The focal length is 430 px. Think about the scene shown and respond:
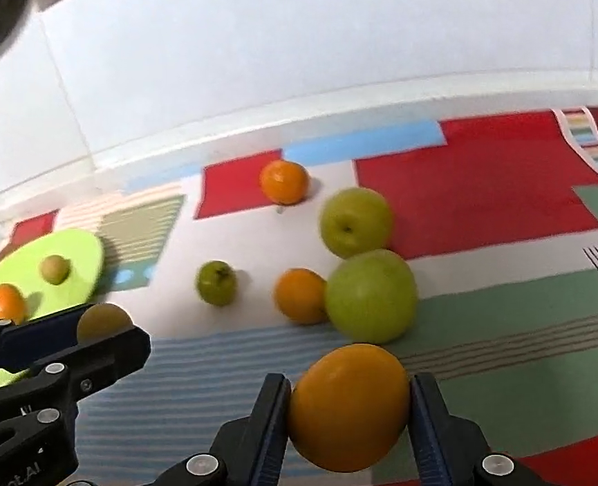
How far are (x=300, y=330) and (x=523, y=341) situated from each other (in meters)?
0.129

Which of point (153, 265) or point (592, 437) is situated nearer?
point (592, 437)

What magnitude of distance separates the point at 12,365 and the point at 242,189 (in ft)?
0.951

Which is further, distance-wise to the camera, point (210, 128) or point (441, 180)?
point (210, 128)

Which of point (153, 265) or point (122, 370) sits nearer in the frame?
point (122, 370)

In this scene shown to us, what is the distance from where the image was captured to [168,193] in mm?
438

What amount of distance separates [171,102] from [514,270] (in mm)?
376

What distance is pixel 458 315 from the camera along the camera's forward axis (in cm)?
23.0

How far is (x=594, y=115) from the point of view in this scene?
1.179 ft

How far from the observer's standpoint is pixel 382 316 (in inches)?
8.18

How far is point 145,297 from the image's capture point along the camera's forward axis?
314 millimetres

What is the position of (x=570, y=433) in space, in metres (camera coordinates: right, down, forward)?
(0.124, 0.088, 0.153)

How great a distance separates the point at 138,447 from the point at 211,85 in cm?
35.2

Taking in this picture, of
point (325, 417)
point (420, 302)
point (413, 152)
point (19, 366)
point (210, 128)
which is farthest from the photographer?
point (210, 128)

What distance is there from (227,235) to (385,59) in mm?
236

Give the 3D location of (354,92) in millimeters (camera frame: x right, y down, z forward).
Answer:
(55, -157, 420)

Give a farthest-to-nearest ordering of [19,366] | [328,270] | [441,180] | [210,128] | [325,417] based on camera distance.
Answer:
[210,128] → [441,180] → [328,270] → [19,366] → [325,417]

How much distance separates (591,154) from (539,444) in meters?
0.306

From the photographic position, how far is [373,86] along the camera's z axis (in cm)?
41.6

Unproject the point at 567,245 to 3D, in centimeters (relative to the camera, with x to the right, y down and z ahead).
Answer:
(18.3, 0.0, 25.1)

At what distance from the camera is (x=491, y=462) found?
0.067 metres

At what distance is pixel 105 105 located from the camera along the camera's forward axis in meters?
0.433

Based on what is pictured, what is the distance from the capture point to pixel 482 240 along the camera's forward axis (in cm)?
27.7
